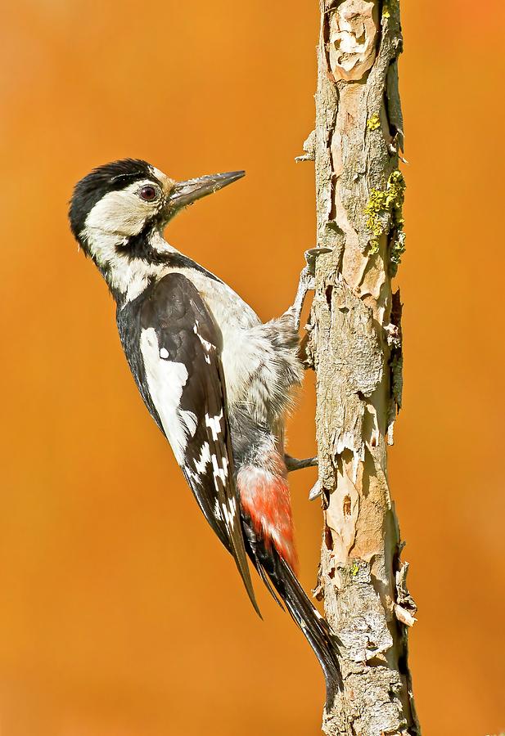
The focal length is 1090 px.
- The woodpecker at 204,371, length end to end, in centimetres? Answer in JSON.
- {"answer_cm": 21.0}
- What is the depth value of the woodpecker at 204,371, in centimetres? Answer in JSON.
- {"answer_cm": 39.5}
